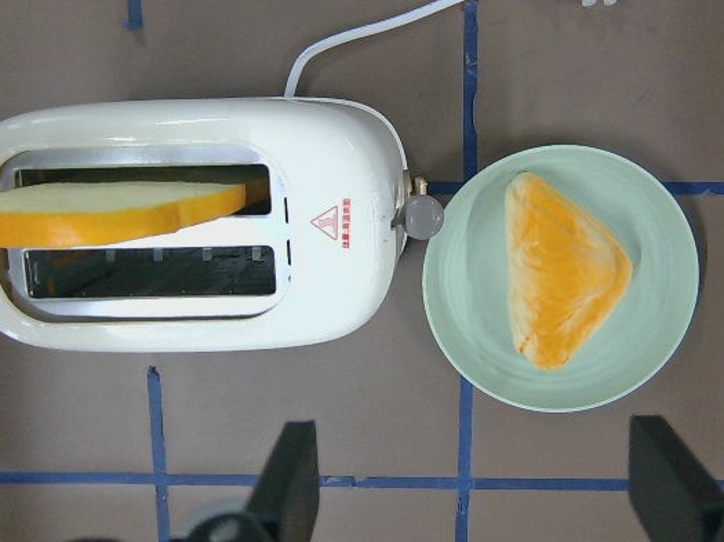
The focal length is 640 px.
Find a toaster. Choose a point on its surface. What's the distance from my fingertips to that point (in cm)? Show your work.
Where the fingertips would meet: at (470, 442), depth ≈ 16.0 cm
Toaster: at (290, 272), depth ≈ 32.6 cm
Ahead = object depth − fingertip depth = 32.6 − 16.0 = 16.6 cm
Right of the fingertips ≈ -7.9 cm
Down from the fingertips ≈ -2.7 cm
Straight-line distance = √(ahead² + right² + down²) = √(16.6² + (-7.9)² + (-2.7)²) = 18.6 cm
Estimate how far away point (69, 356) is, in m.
0.502
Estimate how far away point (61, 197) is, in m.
0.285
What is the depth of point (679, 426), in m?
0.498
